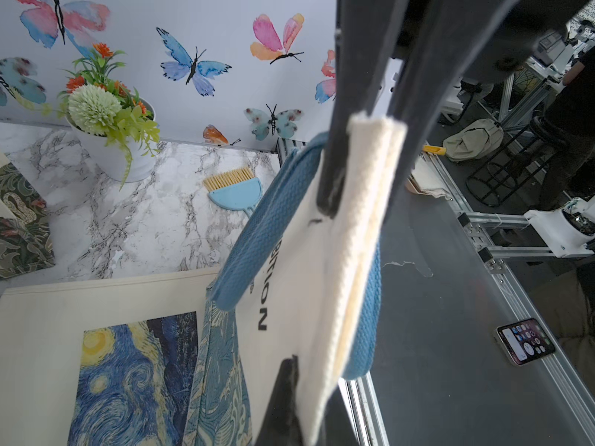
[request] Tell me which of the spot at (569,296) and the spot at (191,301) is more distant from the lens.
[reply] the spot at (569,296)
[request] How far into the scene is the spot at (213,253), counting from the camera?
[reply] 0.470 metres
[request] What distance is the spot at (249,106) from the camera at?
[reply] 0.630 metres
[request] What's the spatial distance between the spot at (569,296) and the spot at (261,31)?
[reply] 1.106 metres
[request] What's the camera depth reading for the spot at (261,31)?
[reply] 0.520 metres
[request] For the log: distance between the spot at (191,301) and the spot at (109,19)?
[reply] 0.500 metres
[request] How much distance separates the camera from the spot at (109,19)?
[reply] 0.466 metres
